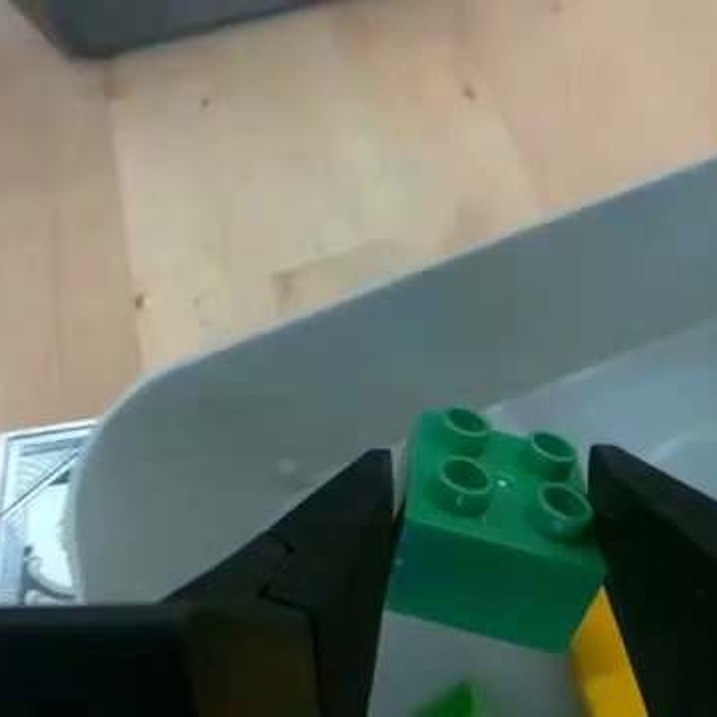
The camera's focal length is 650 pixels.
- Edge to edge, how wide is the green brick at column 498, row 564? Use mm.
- 29 millimetres
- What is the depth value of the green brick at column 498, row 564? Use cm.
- 9.4 centimetres
